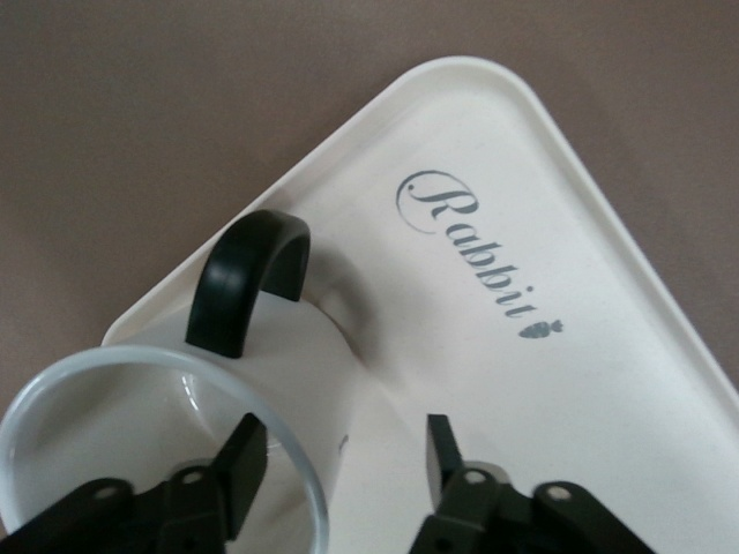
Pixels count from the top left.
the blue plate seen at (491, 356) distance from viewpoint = blue plate not visible
the spot at pixel (104, 297) z-depth = 20.5 cm
